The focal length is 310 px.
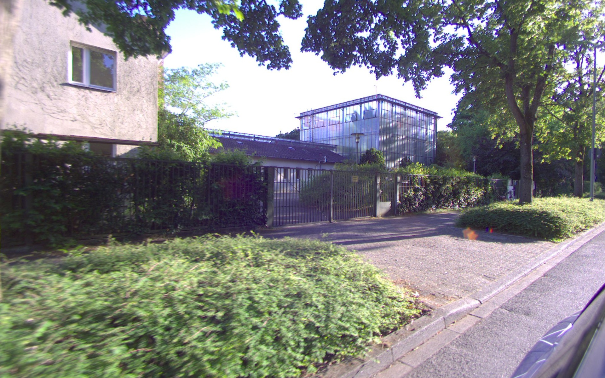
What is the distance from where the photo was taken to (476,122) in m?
39.3

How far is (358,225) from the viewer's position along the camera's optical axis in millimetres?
9642

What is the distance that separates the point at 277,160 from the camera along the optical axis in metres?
30.7

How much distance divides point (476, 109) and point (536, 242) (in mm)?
7713

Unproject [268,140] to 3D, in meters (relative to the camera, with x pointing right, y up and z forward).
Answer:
(-3.40, 5.07, 36.19)

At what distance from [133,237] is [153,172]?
138 centimetres

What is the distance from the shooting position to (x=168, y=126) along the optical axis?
12825 mm

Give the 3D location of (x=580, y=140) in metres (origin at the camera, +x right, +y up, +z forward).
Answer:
(15.75, 2.43, 17.47)

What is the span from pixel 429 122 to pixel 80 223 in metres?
47.3

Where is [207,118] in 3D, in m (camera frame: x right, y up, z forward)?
(-4.37, 3.09, 15.06)

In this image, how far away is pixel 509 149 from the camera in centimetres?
2676

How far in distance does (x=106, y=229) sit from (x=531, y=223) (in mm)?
10577

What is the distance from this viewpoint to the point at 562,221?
875 cm

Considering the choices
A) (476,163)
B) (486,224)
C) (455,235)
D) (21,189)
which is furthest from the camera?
(476,163)

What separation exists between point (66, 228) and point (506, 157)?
30416mm

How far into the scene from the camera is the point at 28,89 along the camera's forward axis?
31.0ft

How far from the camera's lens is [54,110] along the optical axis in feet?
32.4

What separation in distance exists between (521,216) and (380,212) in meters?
4.41

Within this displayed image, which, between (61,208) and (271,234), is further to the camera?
(271,234)

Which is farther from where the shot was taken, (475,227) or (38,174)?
(475,227)

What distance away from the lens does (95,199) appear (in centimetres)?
601

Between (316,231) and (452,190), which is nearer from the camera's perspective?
(316,231)

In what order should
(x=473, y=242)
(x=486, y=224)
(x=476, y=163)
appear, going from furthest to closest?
(x=476, y=163)
(x=486, y=224)
(x=473, y=242)
